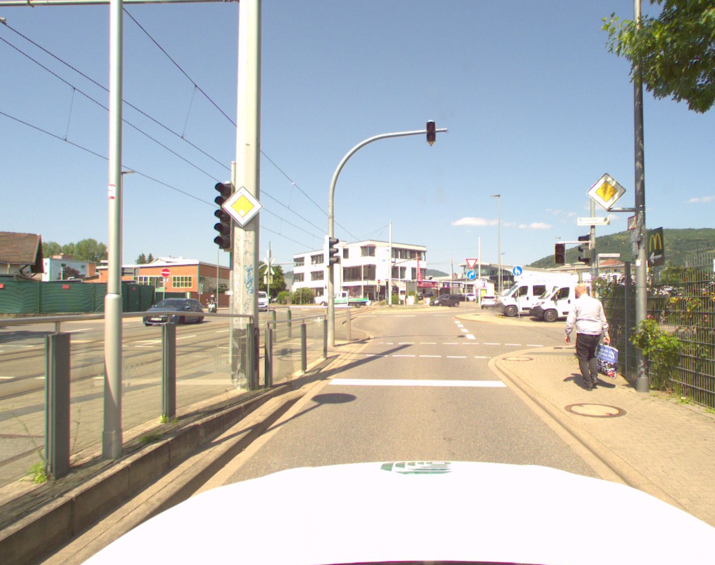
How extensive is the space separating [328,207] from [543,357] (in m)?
7.21

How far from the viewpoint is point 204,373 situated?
8.32m

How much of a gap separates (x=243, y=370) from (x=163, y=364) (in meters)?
4.91

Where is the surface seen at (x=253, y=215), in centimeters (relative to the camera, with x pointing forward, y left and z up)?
(648, 143, 94)

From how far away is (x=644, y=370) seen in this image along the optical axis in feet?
21.5

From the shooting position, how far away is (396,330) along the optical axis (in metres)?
18.8

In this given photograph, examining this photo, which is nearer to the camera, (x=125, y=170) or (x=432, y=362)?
(x=125, y=170)

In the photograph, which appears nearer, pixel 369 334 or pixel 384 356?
pixel 384 356

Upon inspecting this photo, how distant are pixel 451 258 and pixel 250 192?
6512 centimetres

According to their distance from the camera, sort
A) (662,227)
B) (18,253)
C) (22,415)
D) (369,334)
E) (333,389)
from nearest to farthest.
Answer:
(22,415), (333,389), (662,227), (369,334), (18,253)

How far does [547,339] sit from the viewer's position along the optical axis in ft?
48.7

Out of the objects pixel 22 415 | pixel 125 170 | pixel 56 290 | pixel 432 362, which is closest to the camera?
pixel 125 170

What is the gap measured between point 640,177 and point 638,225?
2.46 feet

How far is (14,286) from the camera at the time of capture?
26.8 m

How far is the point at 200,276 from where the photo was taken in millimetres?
57956

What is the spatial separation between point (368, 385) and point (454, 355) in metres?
4.47

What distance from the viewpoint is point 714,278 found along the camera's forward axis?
192 inches

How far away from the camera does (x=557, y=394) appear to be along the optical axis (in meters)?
6.21

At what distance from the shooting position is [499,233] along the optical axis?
1297 inches

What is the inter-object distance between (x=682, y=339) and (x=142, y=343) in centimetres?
1276

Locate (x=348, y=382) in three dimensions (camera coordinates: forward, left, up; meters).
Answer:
(7.77, 0.10, -1.77)

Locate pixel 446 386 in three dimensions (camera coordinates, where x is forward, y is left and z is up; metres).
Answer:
(7.20, -1.56, -1.75)

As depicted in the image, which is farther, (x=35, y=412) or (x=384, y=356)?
(x=384, y=356)
